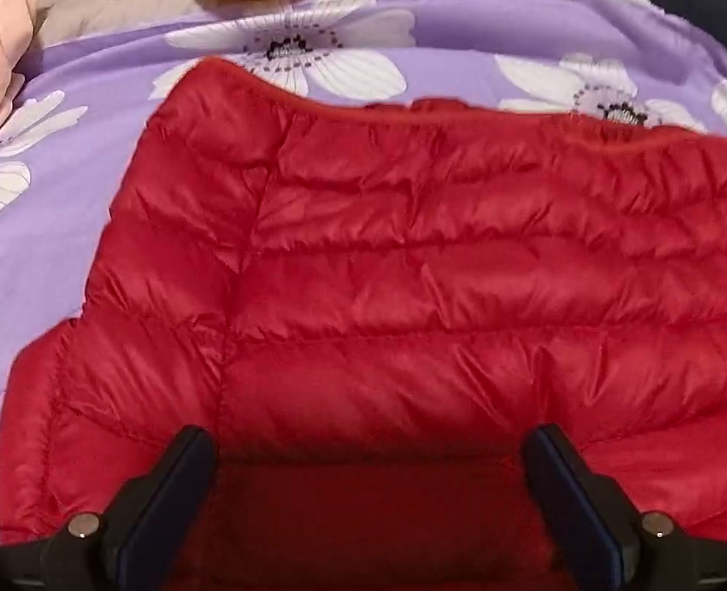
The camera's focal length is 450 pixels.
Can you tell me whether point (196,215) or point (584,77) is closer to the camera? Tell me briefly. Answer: The nearer one is point (196,215).
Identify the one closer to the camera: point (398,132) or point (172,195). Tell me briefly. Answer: It looks like point (172,195) is nearer.
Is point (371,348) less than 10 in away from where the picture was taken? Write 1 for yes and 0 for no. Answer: 1
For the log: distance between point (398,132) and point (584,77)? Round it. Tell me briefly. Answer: About 12 in apart.
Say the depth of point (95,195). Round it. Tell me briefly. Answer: 10 in.
